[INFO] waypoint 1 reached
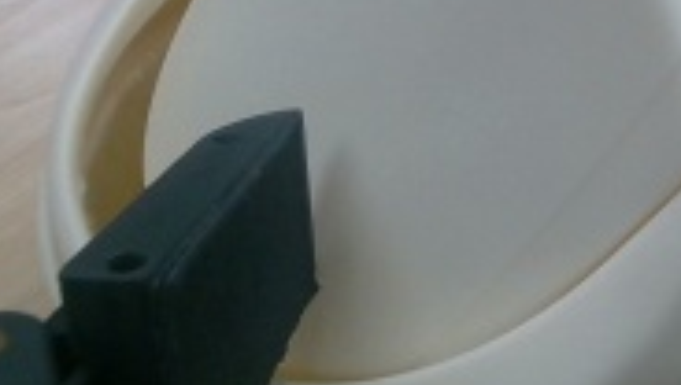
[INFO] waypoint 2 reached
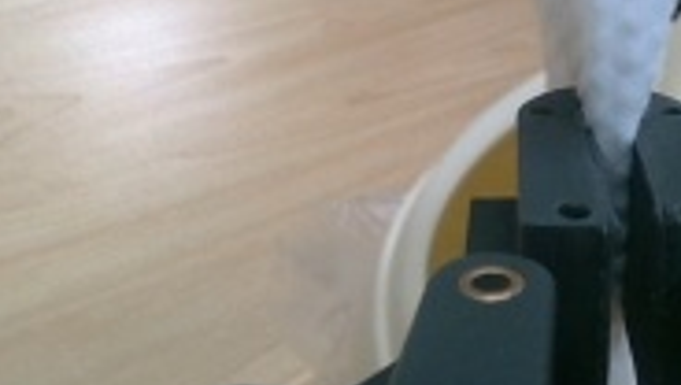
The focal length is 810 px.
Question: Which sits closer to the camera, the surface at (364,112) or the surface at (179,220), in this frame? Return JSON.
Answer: {"value": "surface at (179,220)"}

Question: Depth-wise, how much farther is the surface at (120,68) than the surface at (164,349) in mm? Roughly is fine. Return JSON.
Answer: {"value_mm": 97}

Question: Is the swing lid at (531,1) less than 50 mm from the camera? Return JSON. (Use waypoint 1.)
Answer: {"value": false}

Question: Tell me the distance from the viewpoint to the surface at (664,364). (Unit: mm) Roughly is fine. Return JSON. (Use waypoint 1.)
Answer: {"value_mm": 92}

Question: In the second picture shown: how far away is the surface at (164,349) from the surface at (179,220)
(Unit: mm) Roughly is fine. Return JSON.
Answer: {"value_mm": 58}

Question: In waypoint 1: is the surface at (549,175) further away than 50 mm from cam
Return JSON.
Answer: {"value": true}

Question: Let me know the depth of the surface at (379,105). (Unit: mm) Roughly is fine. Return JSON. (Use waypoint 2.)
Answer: {"value_mm": 406}

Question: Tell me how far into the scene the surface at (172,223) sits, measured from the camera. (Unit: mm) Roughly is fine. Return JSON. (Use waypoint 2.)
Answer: {"value_mm": 326}

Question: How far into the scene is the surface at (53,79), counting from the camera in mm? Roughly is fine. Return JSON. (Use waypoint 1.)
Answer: {"value_mm": 353}

